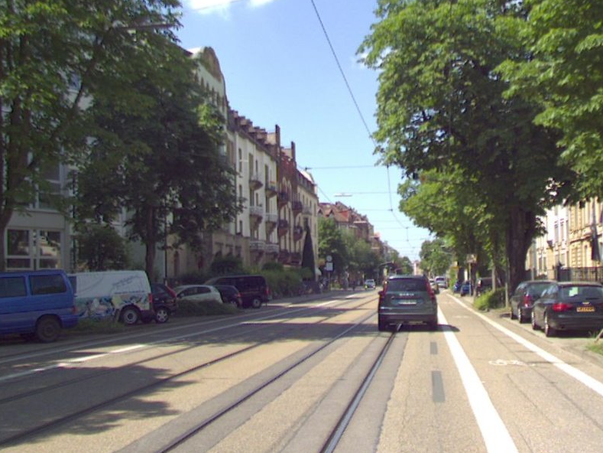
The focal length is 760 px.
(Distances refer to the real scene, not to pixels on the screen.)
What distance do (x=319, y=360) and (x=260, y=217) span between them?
64319 mm

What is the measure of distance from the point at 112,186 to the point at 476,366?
21.8m

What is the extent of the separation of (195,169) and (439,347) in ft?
65.6

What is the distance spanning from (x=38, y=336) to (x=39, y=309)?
2.29 ft

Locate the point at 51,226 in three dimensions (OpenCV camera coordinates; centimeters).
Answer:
(-1242, -1, 3813)

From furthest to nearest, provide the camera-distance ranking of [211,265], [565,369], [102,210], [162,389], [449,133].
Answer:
[211,265] → [449,133] → [102,210] → [565,369] → [162,389]

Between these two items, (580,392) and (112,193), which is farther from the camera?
(112,193)

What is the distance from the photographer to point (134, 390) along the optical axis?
35.3ft

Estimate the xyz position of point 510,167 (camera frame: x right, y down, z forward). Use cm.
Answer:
(839, -231, 3051)

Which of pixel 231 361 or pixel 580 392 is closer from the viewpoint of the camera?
pixel 580 392

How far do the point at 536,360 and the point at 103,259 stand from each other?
1263 inches

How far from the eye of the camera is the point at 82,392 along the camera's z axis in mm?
10613

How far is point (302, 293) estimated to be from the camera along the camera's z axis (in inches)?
2955

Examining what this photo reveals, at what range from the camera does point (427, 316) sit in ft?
67.9

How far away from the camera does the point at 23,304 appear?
20058mm

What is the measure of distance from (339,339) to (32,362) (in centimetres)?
839

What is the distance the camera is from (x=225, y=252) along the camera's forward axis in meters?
61.9

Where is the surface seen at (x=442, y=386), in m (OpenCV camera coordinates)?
(1.94, 2.16, 10.43)

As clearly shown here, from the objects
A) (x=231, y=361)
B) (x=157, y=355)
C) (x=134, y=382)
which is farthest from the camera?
(x=157, y=355)

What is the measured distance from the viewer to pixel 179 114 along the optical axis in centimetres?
3381

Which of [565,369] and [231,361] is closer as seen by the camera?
[565,369]

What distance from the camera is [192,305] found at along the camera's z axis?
36587 mm

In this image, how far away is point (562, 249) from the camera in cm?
7800
